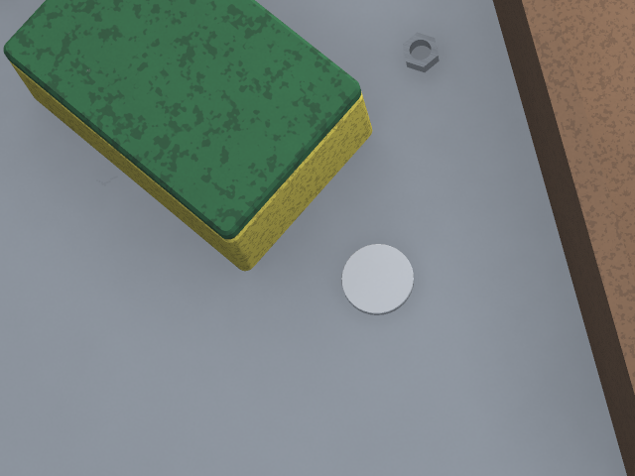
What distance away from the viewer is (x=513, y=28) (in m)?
0.648

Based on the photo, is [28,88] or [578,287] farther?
[28,88]

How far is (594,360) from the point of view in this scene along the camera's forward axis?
2.226 feet

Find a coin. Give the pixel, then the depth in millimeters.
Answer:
[377,279], 692 millimeters

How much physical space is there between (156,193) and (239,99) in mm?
42

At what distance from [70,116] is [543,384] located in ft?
0.508

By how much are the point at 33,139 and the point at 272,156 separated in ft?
0.293

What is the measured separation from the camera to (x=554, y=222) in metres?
0.693

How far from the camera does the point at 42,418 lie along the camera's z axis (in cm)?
69.4

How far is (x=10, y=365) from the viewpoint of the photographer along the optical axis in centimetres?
70.0

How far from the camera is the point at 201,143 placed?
670 millimetres

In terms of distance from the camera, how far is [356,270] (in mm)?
694

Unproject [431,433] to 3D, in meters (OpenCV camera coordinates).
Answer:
(0.032, 0.055, 0.680)

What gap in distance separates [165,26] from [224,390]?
105mm

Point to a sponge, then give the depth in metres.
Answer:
(198, 107), 0.673 metres

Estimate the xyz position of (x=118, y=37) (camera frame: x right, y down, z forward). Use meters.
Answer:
(-0.056, -0.057, 0.682)

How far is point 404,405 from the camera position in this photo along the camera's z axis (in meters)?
0.683
